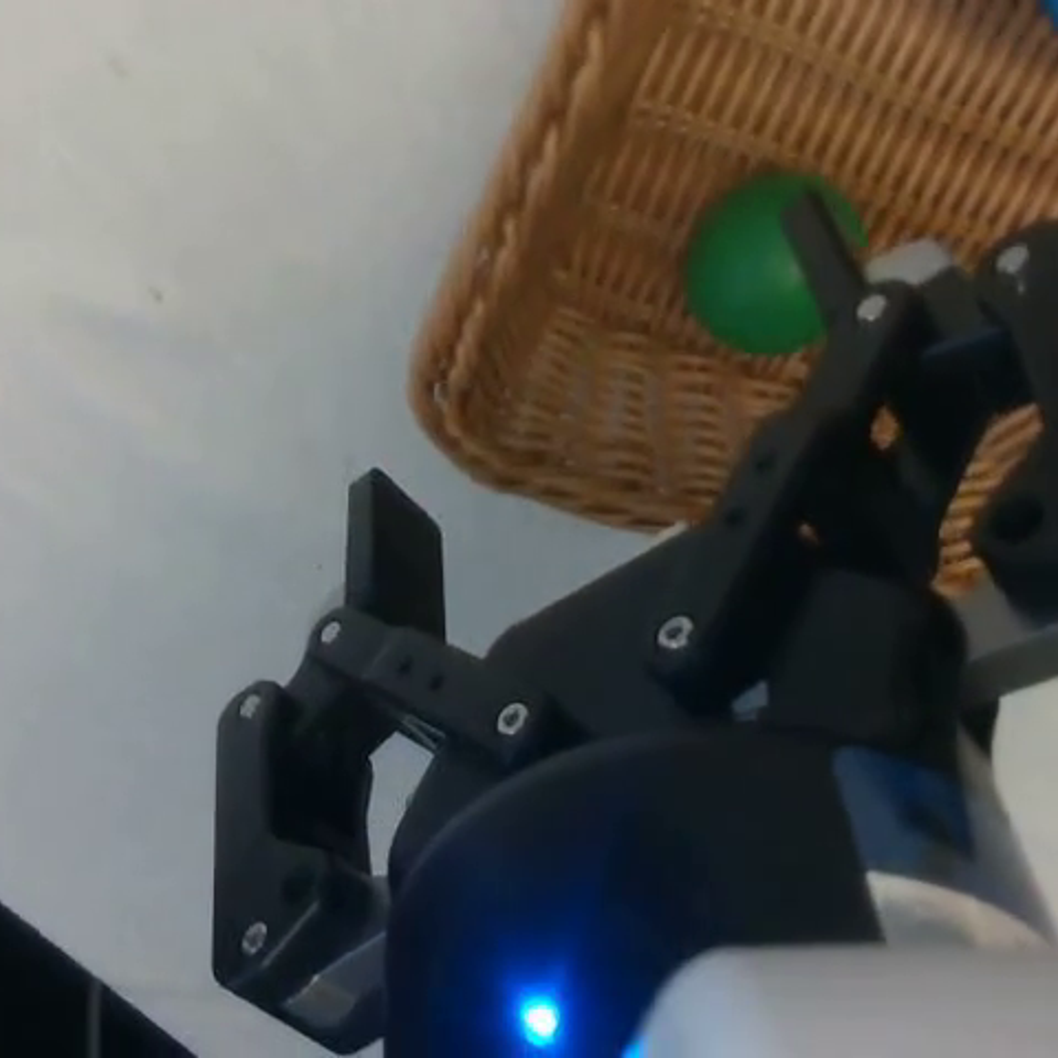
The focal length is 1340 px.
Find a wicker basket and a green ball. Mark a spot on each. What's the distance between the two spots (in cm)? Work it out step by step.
Wicker basket: pixel (567, 380), depth ≈ 36.7 cm
Green ball: pixel (748, 296), depth ≈ 33.3 cm
Gap in the image plane ≈ 4.4 cm
Depth gap = 36.7 - 33.3 = 3.4 cm
Distance = √(gap in the image plane² + depth gap²) = √(4.4² + 3.4²) = 5.6 cm
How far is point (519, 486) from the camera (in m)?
0.353
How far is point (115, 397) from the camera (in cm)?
43.6
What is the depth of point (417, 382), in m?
0.333
